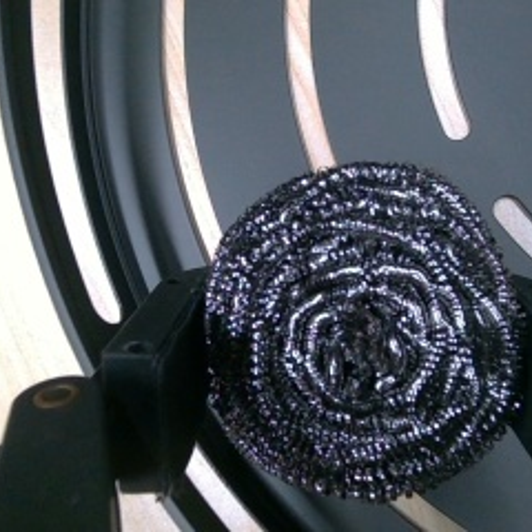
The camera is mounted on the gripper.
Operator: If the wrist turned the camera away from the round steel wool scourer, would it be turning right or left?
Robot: left
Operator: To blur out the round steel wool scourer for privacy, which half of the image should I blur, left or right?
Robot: right
